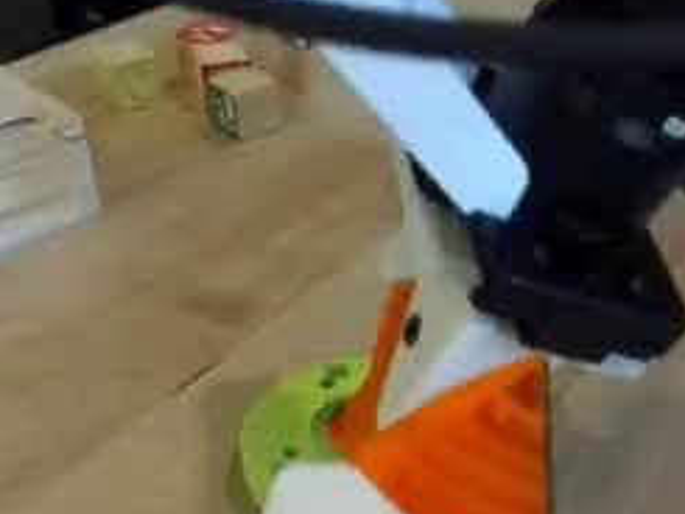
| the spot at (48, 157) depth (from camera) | 541 millimetres |
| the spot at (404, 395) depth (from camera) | 275 millimetres |
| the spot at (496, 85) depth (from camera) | 267 millimetres |
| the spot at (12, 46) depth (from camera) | 2883 millimetres |
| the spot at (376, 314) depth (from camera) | 476 millimetres |
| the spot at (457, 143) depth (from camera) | 238 millimetres |
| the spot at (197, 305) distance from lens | 488 millimetres |
